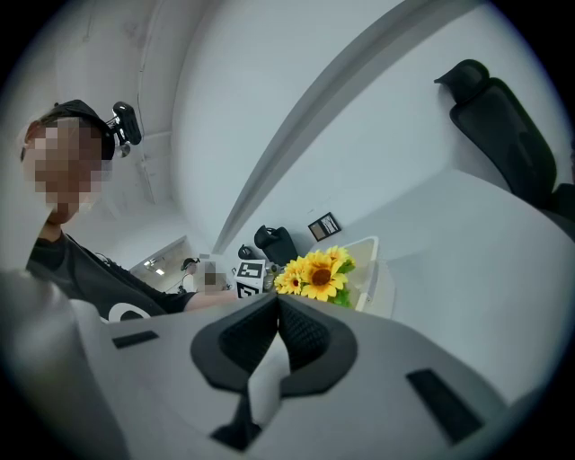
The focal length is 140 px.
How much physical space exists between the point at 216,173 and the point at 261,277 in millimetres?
1277

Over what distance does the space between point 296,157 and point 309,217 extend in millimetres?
455

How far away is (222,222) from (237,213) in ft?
0.801

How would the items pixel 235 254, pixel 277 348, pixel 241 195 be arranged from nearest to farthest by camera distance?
1. pixel 277 348
2. pixel 241 195
3. pixel 235 254

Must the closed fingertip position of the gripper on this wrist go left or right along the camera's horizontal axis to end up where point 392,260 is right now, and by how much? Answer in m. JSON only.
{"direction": "right", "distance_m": 0.363}

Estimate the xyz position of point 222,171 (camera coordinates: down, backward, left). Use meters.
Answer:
(-0.542, -1.123, 0.554)

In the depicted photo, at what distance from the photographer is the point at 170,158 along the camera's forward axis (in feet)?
5.602

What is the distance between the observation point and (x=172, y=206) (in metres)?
2.482

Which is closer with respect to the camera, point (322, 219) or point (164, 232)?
point (322, 219)

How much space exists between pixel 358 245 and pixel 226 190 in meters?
1.236

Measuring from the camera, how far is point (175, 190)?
2.173m

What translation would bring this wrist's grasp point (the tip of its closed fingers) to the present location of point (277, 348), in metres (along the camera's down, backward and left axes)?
(0.329, -0.251, 0.012)

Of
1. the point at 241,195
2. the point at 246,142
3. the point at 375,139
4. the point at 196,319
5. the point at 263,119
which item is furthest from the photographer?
the point at 241,195

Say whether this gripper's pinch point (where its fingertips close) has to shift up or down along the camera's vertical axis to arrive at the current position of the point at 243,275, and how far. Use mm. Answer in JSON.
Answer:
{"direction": "down", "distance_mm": 40}

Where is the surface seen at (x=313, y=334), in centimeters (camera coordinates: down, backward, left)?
(6.0, -6.6, -1.7)

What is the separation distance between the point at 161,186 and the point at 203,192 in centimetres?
150.7

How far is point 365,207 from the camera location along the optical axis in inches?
30.03

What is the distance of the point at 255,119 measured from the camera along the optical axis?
70.5cm

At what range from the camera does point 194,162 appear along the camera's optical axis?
4.378 feet

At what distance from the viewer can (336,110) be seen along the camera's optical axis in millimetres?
572

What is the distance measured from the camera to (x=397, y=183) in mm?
590

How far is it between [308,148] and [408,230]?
28.04 inches

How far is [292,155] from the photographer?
862mm

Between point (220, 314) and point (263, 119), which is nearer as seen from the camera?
point (220, 314)

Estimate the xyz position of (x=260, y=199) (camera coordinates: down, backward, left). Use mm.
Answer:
(-292, -1237, 214)

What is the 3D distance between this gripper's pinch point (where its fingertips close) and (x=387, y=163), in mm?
840

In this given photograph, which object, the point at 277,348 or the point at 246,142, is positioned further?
the point at 246,142
